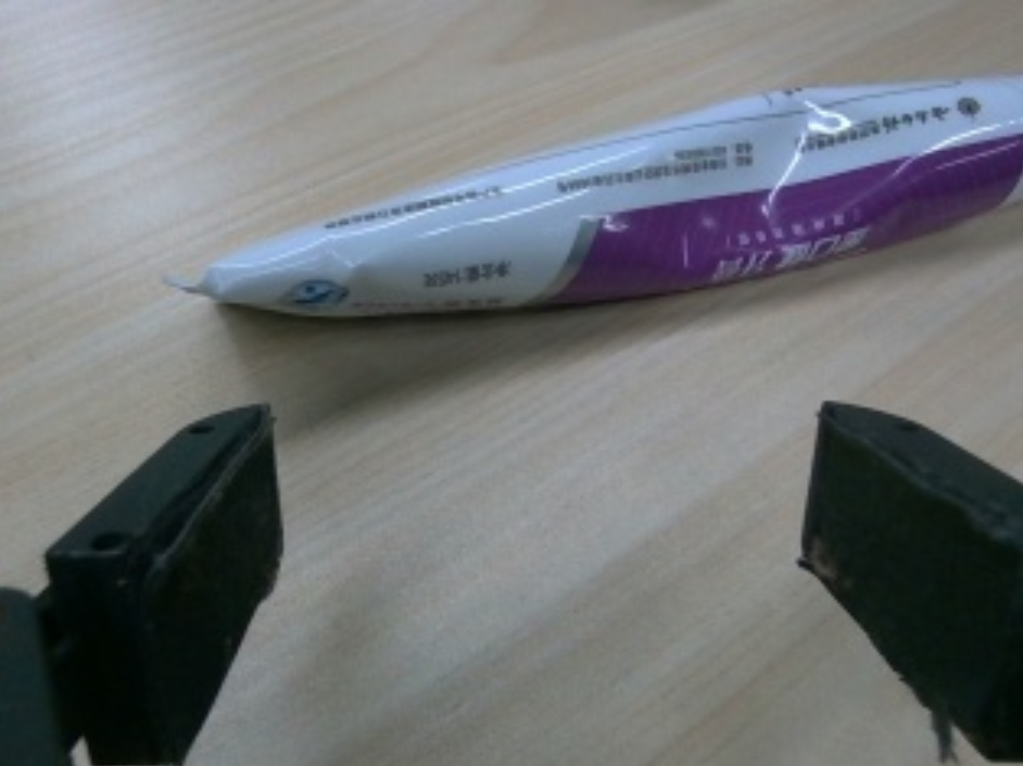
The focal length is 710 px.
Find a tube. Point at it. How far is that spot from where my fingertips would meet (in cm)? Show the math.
Where the fingertips would meet: at (549, 438), depth ≈ 11.4 cm
Tube: at (754, 187), depth ≈ 14.6 cm
Ahead = object depth - fingertip depth = 14.6 - 11.4 = 3.2 cm
Right of the fingertips ≈ 4.5 cm
Down from the fingertips ≈ -5.0 cm
Distance = √(ahead² + right² + down²) = √(3.2² + 4.5² + (-5.0)²) = 7.4 cm
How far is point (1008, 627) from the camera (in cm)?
6.3
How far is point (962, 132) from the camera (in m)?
0.15
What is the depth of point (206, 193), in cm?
17.4
